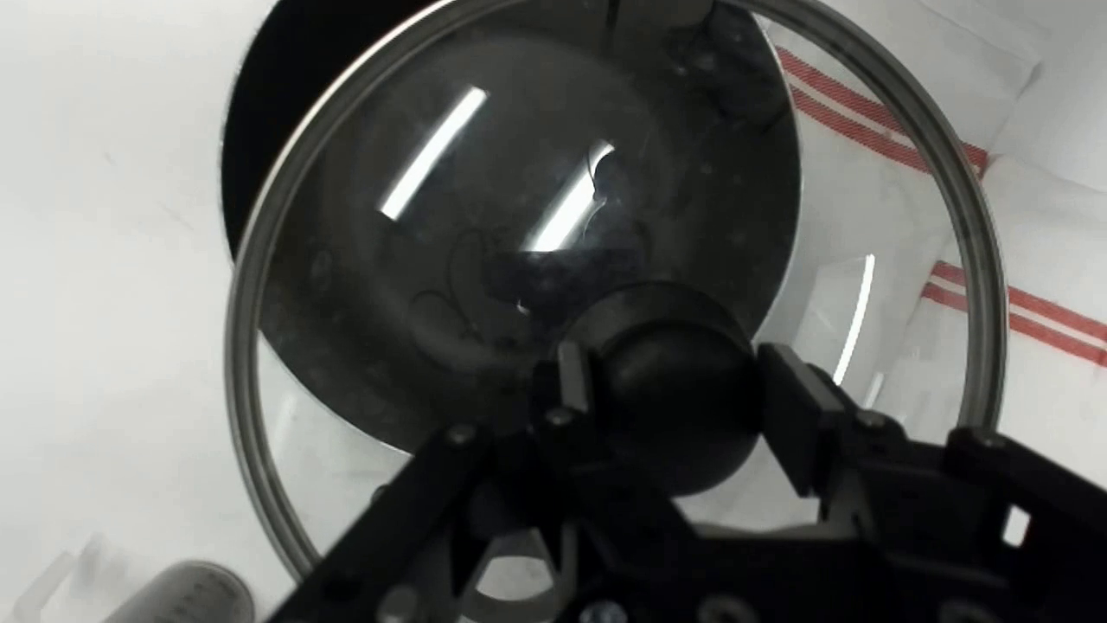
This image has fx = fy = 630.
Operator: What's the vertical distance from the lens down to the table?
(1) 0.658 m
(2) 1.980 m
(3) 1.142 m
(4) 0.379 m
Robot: 4
